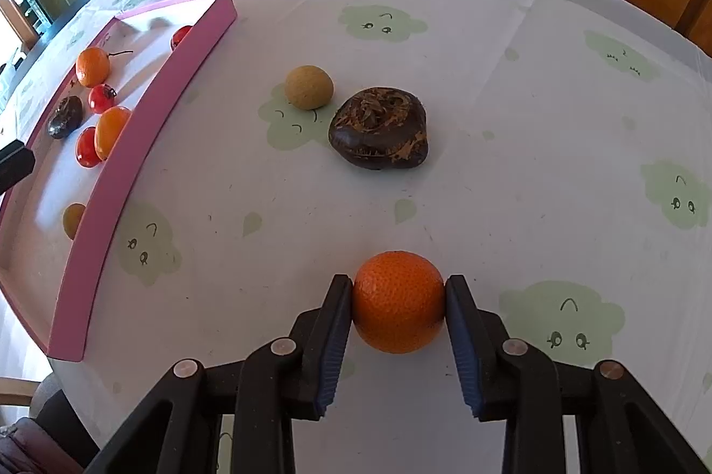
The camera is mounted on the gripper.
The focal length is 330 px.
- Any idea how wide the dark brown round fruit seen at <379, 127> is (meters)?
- around 0.048 m
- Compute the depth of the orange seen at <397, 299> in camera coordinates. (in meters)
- around 0.107 m
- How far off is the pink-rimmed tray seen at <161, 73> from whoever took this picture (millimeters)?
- around 169 mm
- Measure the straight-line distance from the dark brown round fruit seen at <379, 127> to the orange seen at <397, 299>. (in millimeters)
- around 81 mm
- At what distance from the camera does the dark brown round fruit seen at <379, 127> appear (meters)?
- around 0.152 m
